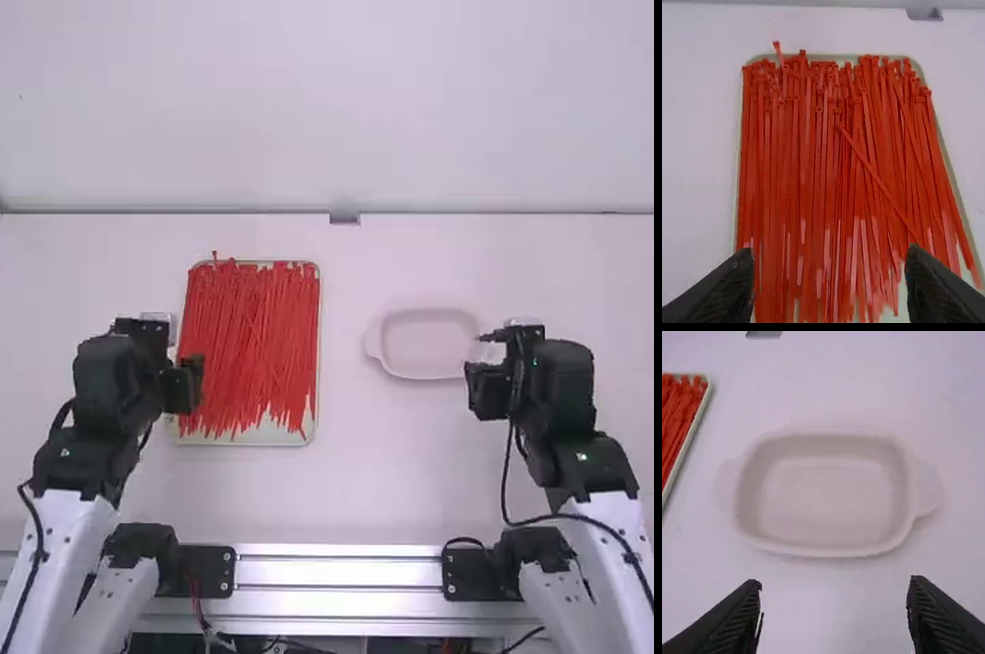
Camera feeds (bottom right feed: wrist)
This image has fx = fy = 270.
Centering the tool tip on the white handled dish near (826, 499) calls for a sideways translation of 0.9 centimeters left.
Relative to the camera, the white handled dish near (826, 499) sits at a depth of 31.0 centimeters.
